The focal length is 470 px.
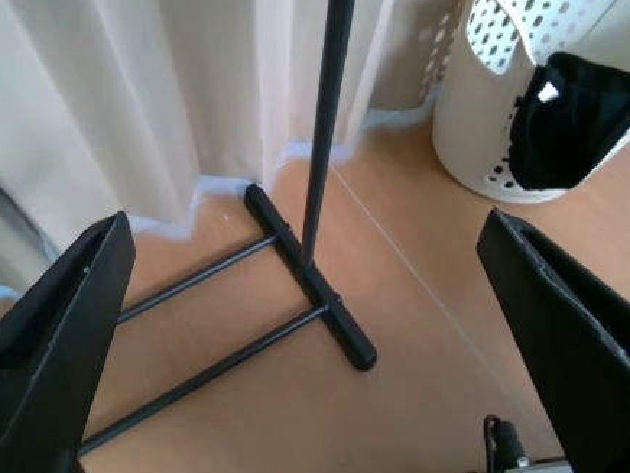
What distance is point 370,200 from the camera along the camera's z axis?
3.142 ft

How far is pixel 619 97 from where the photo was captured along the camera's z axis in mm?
665

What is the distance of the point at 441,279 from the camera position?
0.882m

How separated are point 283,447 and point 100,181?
1.677ft

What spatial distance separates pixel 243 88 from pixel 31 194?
0.332 metres

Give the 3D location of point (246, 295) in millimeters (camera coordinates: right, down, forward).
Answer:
(-125, 105, 839)

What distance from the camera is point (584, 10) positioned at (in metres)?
0.954

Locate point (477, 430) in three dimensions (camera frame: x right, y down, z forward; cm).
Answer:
(25.2, 30.3, 75.5)

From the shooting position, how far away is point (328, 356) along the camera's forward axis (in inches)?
31.29

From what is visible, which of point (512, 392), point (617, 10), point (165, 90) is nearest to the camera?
point (165, 90)

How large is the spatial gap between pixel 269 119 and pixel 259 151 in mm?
60

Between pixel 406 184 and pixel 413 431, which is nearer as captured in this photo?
pixel 413 431

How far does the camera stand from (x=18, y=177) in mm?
565

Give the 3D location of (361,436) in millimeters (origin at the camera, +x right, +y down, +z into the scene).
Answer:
(71, 310, 736)

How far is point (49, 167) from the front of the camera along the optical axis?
0.615 m

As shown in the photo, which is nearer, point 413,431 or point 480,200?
point 413,431

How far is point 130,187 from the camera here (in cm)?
76.5

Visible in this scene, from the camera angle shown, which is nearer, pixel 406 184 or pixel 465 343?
pixel 465 343

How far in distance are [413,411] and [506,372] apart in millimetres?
174

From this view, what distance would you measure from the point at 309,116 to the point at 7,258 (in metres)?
0.575

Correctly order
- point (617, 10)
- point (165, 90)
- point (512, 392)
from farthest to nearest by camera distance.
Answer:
1. point (617, 10)
2. point (512, 392)
3. point (165, 90)

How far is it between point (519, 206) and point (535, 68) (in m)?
0.371

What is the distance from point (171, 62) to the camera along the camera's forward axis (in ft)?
2.179
